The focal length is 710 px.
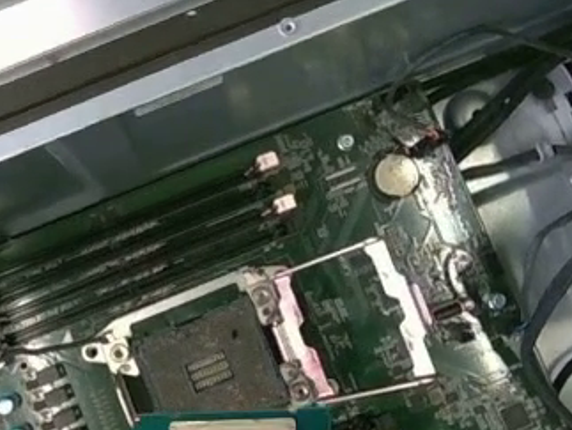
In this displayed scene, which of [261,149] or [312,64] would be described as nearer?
[312,64]

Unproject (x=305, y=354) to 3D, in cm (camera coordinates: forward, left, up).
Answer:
(31.3, -0.8, -6.2)

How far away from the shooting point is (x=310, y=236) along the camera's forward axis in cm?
33.0

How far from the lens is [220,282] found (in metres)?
0.321

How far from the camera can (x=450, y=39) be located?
30.3 centimetres

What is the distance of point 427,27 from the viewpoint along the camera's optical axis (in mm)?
268

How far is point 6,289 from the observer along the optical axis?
30.9 cm

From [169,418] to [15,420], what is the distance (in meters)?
0.185

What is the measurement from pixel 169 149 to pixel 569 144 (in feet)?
0.659

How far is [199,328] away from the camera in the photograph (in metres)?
0.316

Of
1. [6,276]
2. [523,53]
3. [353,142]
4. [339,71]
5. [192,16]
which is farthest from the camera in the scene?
[523,53]

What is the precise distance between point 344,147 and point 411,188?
0.118 feet

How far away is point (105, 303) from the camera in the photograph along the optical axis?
12.40 inches

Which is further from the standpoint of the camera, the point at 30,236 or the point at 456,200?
the point at 456,200

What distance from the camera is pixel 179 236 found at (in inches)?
12.66

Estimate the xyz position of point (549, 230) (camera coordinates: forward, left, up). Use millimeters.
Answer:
(354, -125, -8)

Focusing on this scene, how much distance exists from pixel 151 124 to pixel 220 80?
3.2cm

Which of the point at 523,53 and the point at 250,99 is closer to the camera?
the point at 250,99

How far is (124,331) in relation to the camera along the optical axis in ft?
1.030

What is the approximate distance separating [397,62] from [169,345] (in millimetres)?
158

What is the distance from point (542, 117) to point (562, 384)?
130mm

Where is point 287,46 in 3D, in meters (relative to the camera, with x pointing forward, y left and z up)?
(0.186, 0.000, 0.044)

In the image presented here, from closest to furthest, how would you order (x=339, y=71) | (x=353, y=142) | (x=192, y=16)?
(x=192, y=16)
(x=339, y=71)
(x=353, y=142)
